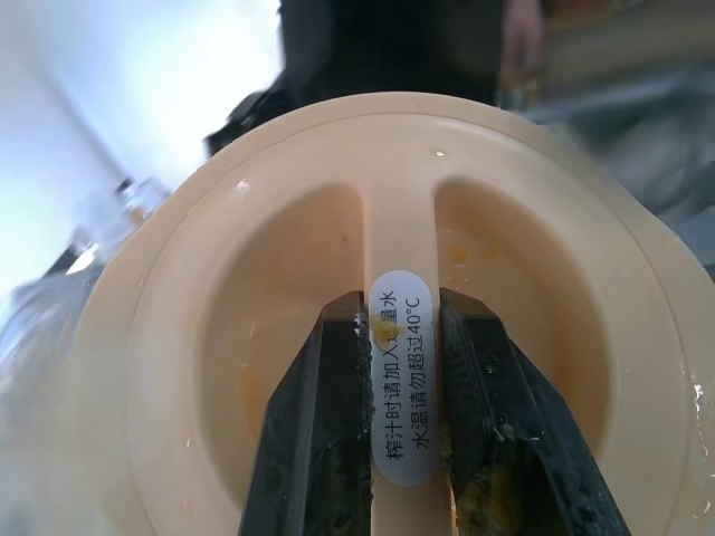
nearer the camera? pixel (611, 362) or pixel (358, 404)
Answer: pixel (358, 404)
What's the z-distance of pixel (354, 477) from the camera?
Answer: ~5.9 cm
Quick one: depth of pixel (146, 500)?
Answer: ~8.6 cm
